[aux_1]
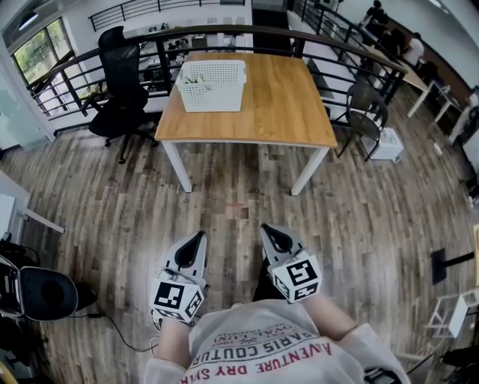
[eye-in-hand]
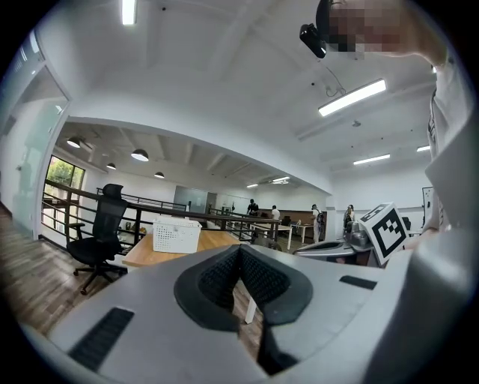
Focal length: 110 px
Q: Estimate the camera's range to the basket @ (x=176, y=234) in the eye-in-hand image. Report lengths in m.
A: 0.69 m.
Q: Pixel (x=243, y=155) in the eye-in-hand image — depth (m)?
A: 2.08 m.
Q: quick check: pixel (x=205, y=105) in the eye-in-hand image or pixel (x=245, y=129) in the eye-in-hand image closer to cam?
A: Pixel (x=205, y=105) in the eye-in-hand image.
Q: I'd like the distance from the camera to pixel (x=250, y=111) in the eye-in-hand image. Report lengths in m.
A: 2.36 m.
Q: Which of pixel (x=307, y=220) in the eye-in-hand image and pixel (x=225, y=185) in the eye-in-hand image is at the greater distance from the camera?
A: Pixel (x=225, y=185) in the eye-in-hand image.
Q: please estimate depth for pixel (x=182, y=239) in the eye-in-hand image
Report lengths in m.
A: 0.71 m.
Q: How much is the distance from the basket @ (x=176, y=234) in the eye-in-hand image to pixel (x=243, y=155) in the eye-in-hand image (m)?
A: 1.77 m.
